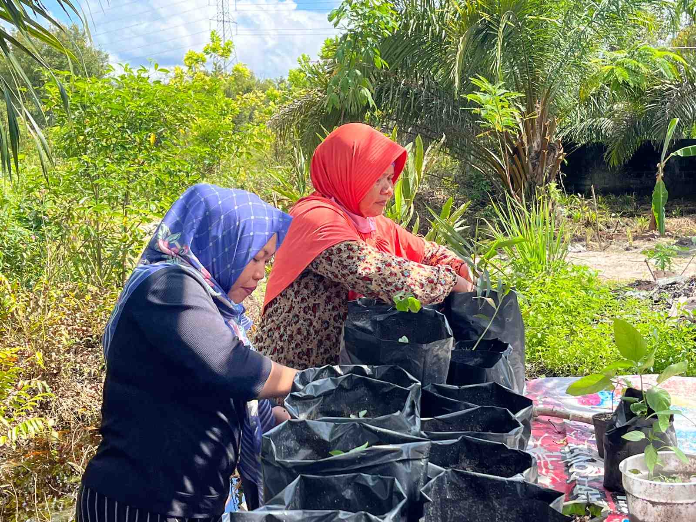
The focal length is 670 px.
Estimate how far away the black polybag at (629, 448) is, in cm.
159.0
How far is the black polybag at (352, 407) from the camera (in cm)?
152.3
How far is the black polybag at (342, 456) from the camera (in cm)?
127.7
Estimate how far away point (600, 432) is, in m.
1.799
